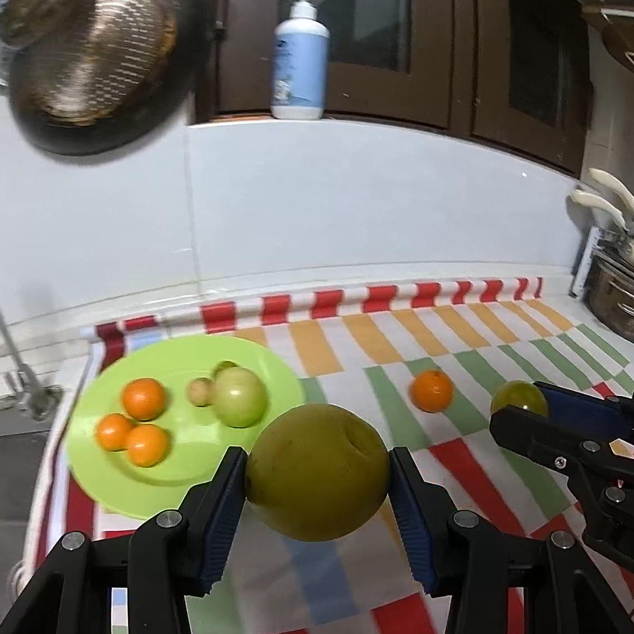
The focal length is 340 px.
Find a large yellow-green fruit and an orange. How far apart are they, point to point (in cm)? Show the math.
Large yellow-green fruit: at (319, 465), depth ≈ 9.7 cm
Orange: at (432, 387), depth ≈ 29.3 cm
Difference across the image ≈ 10.4 cm
Depth difference = 29.3 − 9.7 = 19.6 cm
Total distance = √(difference across the image² + depth difference²) = √(10.4² + 19.6²) = 22.2 cm
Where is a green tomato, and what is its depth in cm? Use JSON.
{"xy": [522, 394], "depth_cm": 13.0}
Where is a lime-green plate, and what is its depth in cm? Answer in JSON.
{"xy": [127, 490], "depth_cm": 21.3}
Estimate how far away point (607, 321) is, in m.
0.479
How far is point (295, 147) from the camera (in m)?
0.314
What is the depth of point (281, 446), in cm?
10.2
